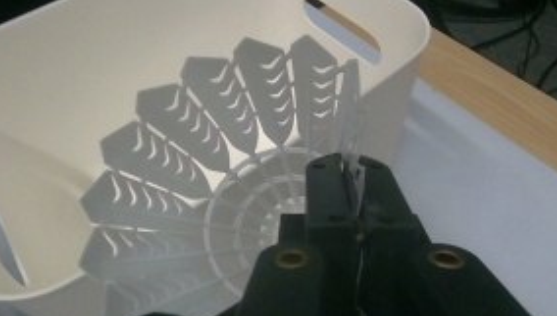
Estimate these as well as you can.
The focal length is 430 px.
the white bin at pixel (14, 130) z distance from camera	30.2 cm
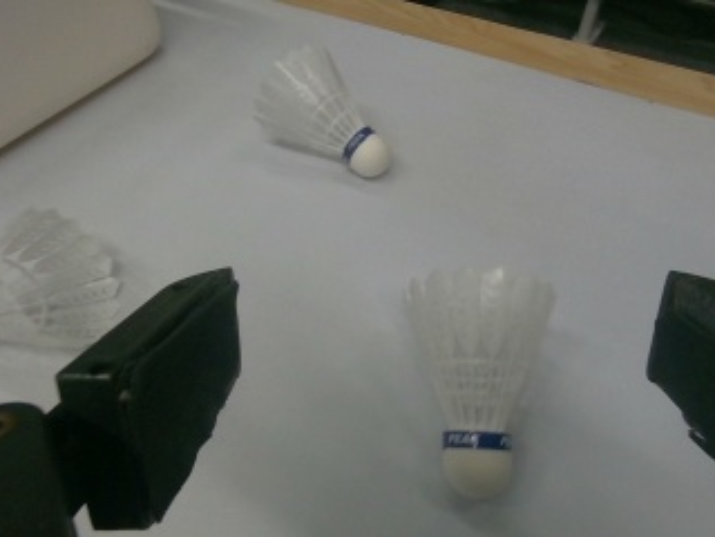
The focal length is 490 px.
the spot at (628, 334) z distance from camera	22.3 cm
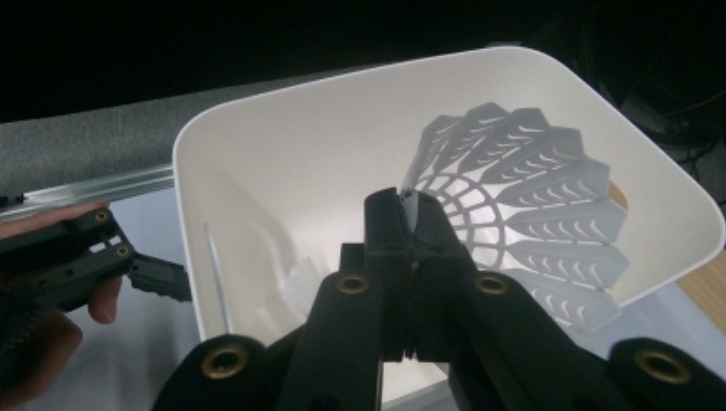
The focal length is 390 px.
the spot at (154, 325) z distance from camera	29.8 cm
